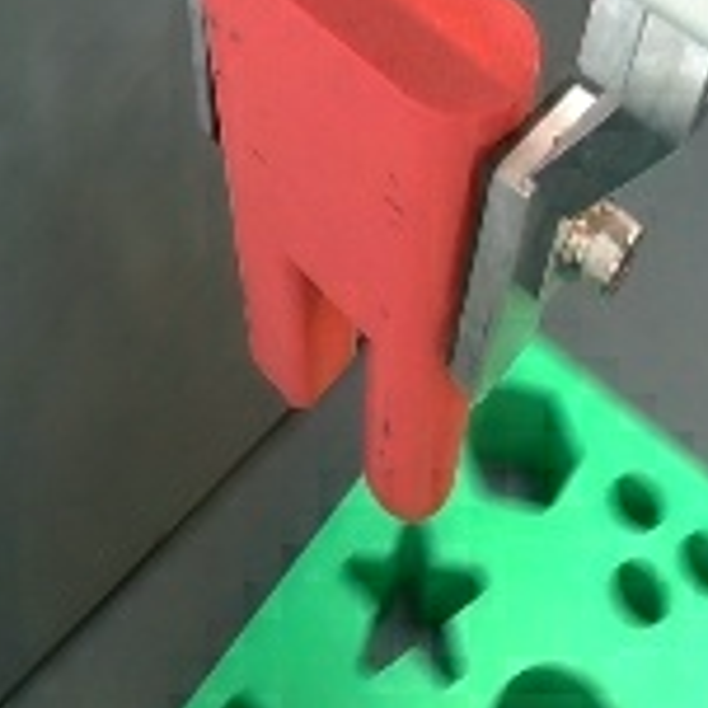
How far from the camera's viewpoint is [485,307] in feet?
0.427

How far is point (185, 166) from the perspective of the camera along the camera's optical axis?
35.4 centimetres

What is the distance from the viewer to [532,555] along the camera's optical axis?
305 mm

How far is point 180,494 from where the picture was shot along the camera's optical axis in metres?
0.359

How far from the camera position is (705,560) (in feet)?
1.049

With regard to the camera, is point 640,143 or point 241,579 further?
point 241,579

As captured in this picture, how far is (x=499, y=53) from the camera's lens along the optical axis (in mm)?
116

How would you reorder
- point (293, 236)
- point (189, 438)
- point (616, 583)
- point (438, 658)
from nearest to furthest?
1. point (293, 236)
2. point (616, 583)
3. point (438, 658)
4. point (189, 438)

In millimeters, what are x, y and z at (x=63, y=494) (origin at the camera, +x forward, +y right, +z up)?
(327, -133, -48)

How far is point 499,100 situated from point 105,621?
11.59 inches

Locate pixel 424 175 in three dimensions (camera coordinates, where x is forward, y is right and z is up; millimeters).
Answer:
(118, 11, 21)

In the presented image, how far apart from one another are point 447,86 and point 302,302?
73 mm

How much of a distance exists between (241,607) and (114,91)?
0.191 meters

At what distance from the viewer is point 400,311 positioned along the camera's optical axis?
0.466ft

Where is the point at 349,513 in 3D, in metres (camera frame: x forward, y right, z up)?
(0.313, -0.002, -0.051)

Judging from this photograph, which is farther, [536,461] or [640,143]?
[536,461]

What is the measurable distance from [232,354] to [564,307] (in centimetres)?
19.7

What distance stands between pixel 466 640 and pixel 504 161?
0.206 metres

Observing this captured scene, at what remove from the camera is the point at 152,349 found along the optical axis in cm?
34.8

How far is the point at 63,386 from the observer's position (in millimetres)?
326

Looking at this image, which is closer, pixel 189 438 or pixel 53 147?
pixel 53 147

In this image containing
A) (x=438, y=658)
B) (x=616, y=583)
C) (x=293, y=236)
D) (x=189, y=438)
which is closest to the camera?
(x=293, y=236)

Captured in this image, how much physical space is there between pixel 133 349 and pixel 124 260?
3.2cm
